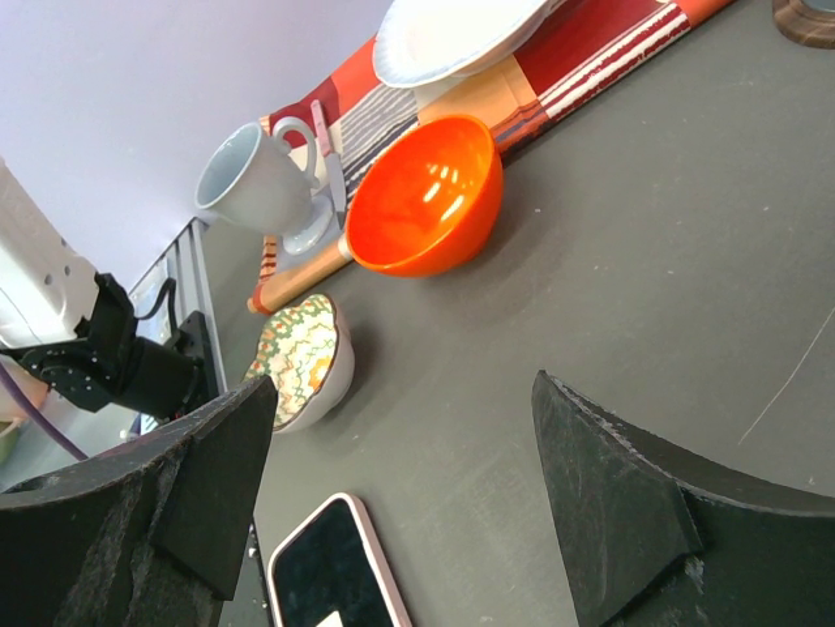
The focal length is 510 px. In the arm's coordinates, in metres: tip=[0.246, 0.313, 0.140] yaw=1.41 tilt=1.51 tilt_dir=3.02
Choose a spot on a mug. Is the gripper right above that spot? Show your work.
Mug: pixel (255, 176)
Going straight down, the gripper lands at: (570, 493)
Offset right in the image: about -0.174 m
Offset up in the image: about 0.254 m
Image right, in the arm's axes = (cos(yaw), sin(yaw)) = (cos(1.41), sin(1.41)) = (0.160, 0.987)
Image up, in the arm's axes = (-sin(yaw), cos(yaw)) = (-0.987, 0.160)
Move = offset right * image right + offset up * image up = -0.174 * (0.160, 0.987) + 0.254 * (-0.987, 0.160) = (-0.279, -0.131) m
Target = tip + move = (0.246, 0.313) + (-0.279, -0.131) = (-0.033, 0.182) m
Distance to move = sqrt((-0.279)^2 + (-0.131)^2) = 0.308 m
Lined up (within 0.02 m)? 0.308 >= 0.02, so no
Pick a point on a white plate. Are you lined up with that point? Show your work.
White plate: pixel (457, 29)
Going straight down, the gripper lands at: (570, 493)
Offset right in the image: about -0.014 m
Offset up in the image: about 0.398 m
Image right, in the arm's axes = (cos(yaw), sin(yaw)) = (cos(1.41), sin(1.41)) = (0.160, 0.987)
Image up, in the arm's axes = (-sin(yaw), cos(yaw)) = (-0.987, 0.160)
Move = offset right * image right + offset up * image up = -0.014 * (0.160, 0.987) + 0.398 * (-0.987, 0.160) = (-0.395, 0.050) m
Target = tip + move = (0.246, 0.313) + (-0.395, 0.050) = (-0.149, 0.363) m
Distance to move = sqrt((-0.395)^2 + 0.050^2) = 0.398 m
Lined up (within 0.02 m)? 0.398 >= 0.02, so no
